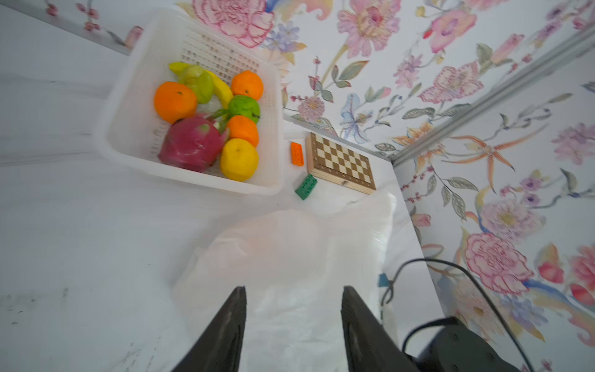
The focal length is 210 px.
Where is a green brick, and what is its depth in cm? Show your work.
Location: (306, 186)
Endpoints: (299, 196), (314, 177)
Size in the image = √((314 − 299)² + (196 − 177)²) = 24 px
Real size ≈ 6.4 cm
Distance from the camera = focal length × real size / size in the image = 210 × 6.4 / 24 = 56.0 cm
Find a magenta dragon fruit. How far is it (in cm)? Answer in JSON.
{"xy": [193, 143], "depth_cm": 33.5}
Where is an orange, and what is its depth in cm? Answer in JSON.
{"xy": [176, 101], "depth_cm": 39.0}
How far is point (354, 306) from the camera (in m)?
0.08
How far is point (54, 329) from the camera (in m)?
0.24
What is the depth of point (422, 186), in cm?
80.9
